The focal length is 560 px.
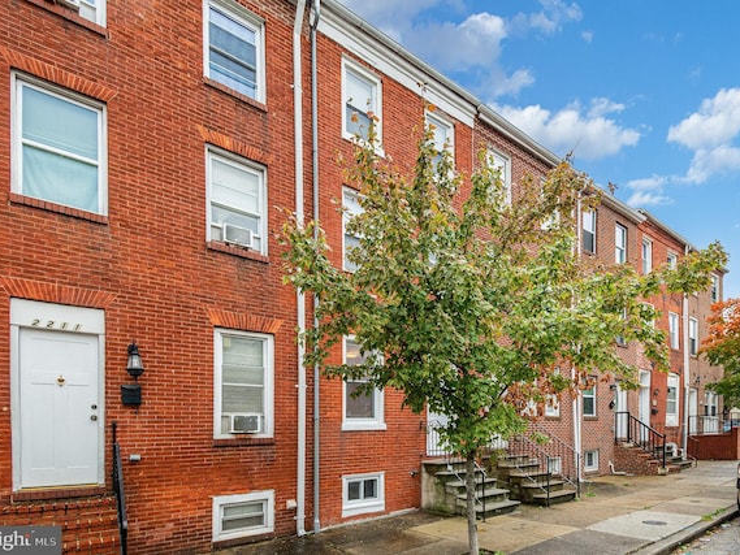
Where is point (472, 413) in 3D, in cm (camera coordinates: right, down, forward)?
(124, 164, 670)

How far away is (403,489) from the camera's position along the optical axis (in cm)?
1055

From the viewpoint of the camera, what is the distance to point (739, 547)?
799 centimetres

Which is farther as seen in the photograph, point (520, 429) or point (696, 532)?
point (696, 532)

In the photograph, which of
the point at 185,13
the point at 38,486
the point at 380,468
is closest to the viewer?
the point at 38,486

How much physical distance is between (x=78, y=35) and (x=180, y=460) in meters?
5.69

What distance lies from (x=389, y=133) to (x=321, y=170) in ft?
7.03

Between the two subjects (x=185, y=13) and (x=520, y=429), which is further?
(x=185, y=13)

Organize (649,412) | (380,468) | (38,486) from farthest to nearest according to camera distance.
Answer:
1. (649,412)
2. (380,468)
3. (38,486)

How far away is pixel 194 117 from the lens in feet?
27.6

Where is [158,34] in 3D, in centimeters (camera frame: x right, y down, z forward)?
(-302, -347, 810)

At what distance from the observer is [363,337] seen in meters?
6.65

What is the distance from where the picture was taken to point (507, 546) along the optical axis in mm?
8089

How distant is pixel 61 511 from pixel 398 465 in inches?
227

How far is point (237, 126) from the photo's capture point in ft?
29.3

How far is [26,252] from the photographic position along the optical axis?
6.63m

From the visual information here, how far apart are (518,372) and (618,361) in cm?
128

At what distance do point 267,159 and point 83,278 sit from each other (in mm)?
3448

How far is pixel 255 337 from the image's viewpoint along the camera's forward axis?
8866mm

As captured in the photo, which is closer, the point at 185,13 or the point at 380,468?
the point at 185,13

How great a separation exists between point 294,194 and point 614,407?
13.4 metres

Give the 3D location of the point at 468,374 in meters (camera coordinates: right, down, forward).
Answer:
(1.20, 1.18, 6.77)

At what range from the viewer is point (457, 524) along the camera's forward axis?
9543mm
